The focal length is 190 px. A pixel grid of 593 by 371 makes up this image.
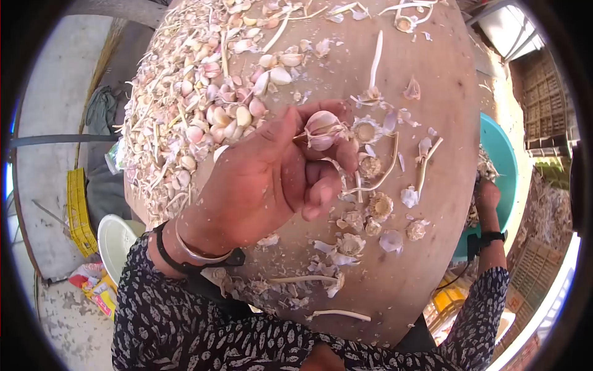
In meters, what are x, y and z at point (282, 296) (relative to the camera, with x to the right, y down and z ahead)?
(-0.021, 0.153, 0.240)

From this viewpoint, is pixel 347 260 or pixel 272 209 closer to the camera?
pixel 272 209

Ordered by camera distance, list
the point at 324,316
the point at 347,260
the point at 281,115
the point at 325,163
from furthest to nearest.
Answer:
the point at 324,316, the point at 347,260, the point at 325,163, the point at 281,115

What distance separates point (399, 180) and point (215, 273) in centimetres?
29.2

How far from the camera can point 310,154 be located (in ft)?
0.51

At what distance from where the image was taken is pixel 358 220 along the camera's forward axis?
0.19 meters

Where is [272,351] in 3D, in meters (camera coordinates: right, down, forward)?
(-0.027, 0.180, 0.153)

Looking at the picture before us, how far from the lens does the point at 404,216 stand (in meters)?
0.17

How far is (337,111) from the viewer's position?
130 mm

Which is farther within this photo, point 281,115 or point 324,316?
point 324,316

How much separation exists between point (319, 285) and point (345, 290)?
3.3 centimetres

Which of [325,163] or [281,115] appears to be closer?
[281,115]

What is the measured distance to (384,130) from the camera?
17.0 cm

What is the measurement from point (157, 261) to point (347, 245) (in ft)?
0.78

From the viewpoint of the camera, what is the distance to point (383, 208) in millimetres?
176

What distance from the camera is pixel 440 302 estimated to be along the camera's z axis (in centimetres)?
29.3

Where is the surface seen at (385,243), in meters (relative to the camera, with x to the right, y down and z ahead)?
(0.094, 0.058, 0.180)

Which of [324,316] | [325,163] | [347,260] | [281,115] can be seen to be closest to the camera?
[281,115]

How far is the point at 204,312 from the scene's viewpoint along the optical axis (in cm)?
18.2

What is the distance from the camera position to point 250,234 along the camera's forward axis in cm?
15.0

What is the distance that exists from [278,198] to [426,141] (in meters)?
0.16

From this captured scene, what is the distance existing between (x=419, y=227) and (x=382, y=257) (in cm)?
5.3

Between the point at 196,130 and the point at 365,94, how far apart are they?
230mm
